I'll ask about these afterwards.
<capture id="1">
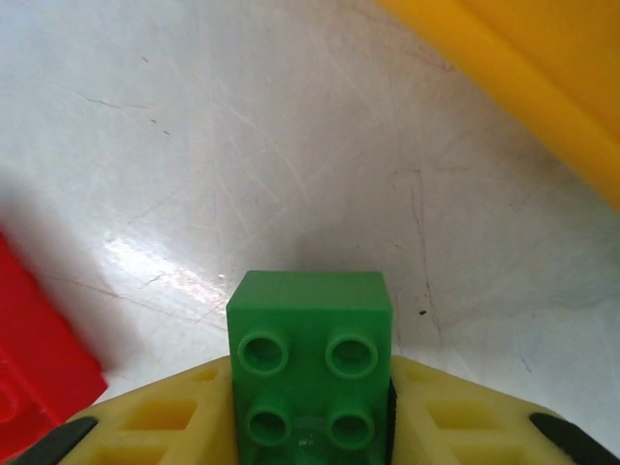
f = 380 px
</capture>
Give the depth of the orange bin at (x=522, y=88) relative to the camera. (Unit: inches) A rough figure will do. ~2 inches
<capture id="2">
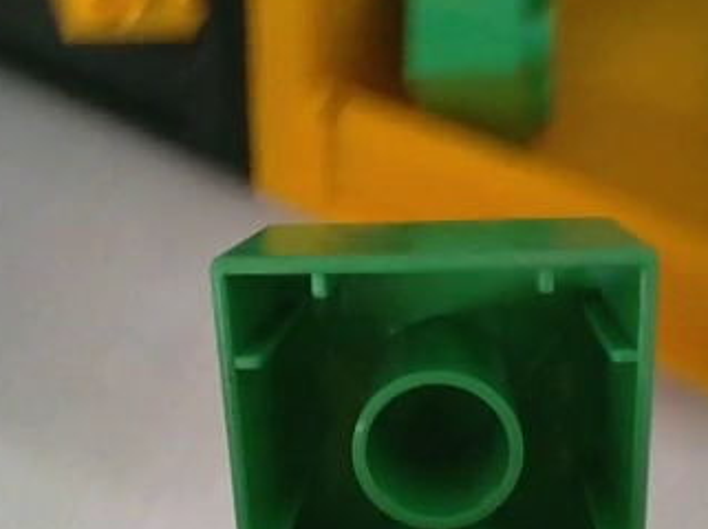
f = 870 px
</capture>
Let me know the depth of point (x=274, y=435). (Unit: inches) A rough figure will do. ~3 inches
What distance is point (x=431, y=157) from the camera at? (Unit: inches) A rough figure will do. ~6 inches
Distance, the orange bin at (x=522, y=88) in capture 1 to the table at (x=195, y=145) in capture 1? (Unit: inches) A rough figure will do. ~3 inches
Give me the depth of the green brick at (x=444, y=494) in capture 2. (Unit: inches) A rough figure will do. ~3 inches
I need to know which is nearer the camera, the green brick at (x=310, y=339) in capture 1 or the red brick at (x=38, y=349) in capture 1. The green brick
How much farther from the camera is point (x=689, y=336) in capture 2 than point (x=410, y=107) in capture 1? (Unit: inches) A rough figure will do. 2 inches
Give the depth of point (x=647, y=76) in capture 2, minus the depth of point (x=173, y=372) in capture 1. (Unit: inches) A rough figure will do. 3 inches
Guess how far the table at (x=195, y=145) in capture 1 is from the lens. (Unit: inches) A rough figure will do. ~4 inches
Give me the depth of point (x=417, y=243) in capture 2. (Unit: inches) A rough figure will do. ~3 inches
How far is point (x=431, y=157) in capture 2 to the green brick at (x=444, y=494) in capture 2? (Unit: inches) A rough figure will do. ~4 inches
